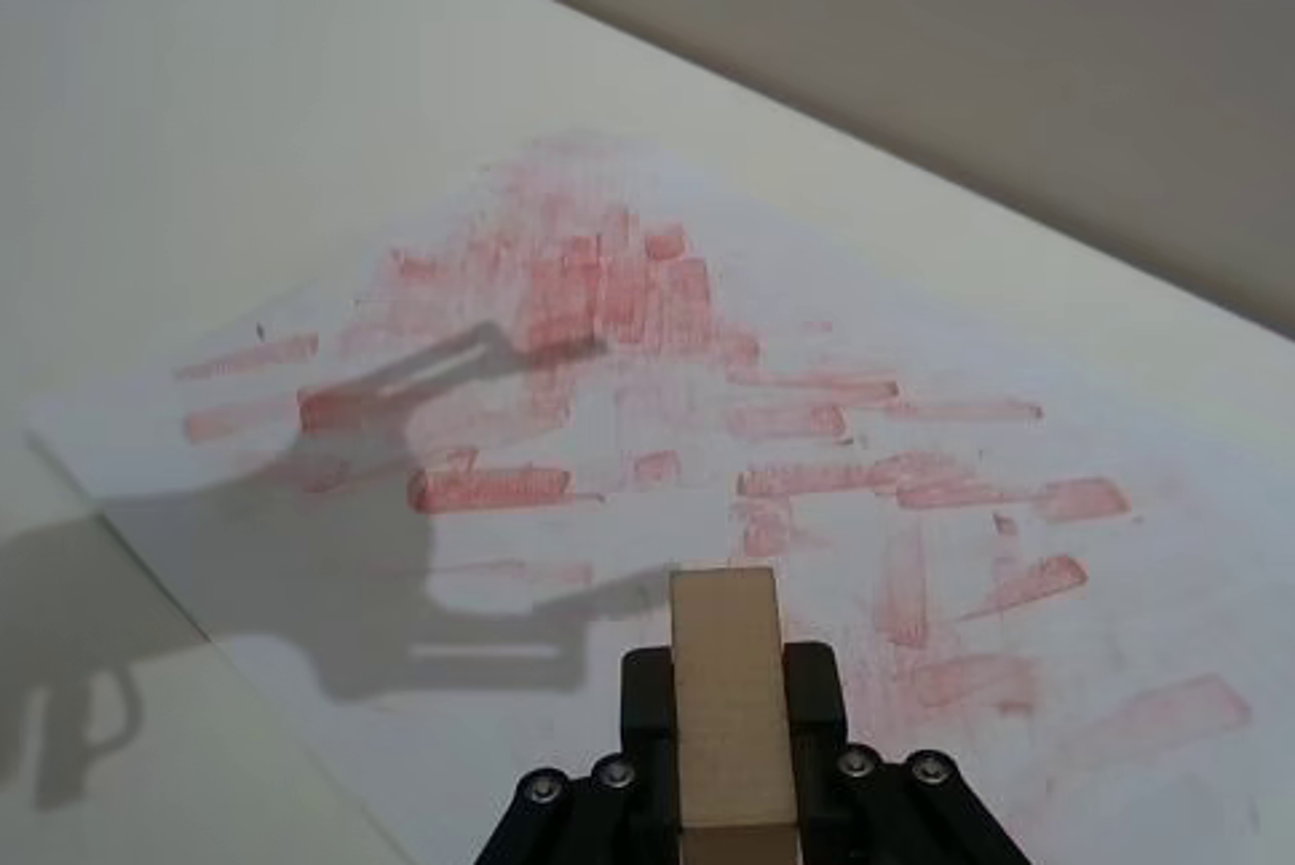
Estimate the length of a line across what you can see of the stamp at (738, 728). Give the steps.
Actual span: about 1.6 cm
Opposite edges: (674, 732), (787, 726)
Apparent span = sqrt((787 - 674)^2 + (732 - 726)^2) = 113 px
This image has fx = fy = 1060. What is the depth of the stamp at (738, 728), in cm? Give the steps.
Depth = focal length * actual span / apparent span = 1060 * 1.6 / 113 = 15.0 cm
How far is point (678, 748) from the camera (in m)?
0.15
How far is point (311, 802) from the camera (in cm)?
22.2
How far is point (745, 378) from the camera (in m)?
0.29
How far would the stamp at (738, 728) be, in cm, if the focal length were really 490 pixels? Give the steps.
Depth = focal length * actual span / apparent span = 490 * 1.6 / 113 = 6.9 cm
